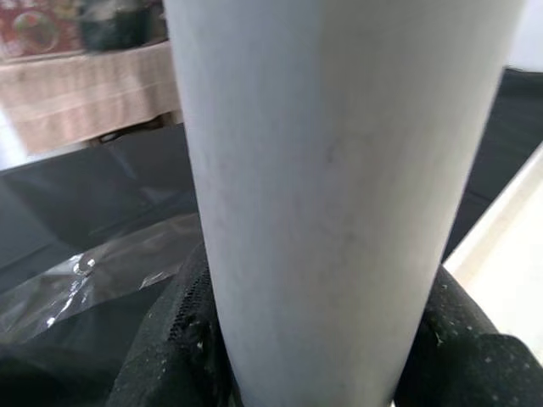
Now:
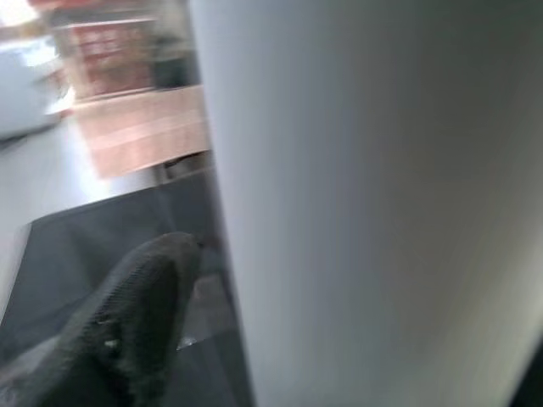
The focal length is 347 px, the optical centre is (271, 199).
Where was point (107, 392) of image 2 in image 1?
on the gripper
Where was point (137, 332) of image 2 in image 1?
on the gripper
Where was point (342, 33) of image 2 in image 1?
out of view
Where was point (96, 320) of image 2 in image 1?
on the gripper
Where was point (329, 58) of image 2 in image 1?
out of view
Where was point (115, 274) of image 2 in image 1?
on the gripper
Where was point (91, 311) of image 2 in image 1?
on the gripper
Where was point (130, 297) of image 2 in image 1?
on the gripper
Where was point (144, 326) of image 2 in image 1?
on the gripper
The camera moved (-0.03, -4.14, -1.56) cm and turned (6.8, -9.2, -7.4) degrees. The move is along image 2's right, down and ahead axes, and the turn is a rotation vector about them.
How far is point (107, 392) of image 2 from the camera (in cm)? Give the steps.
Same point in image 1: it moves with the camera, so can't triangulate
Depth ≈ 6.0 cm
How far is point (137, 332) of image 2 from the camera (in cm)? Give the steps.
Same point in image 1: it moves with the camera, so can't triangulate
Depth ≈ 6.5 cm
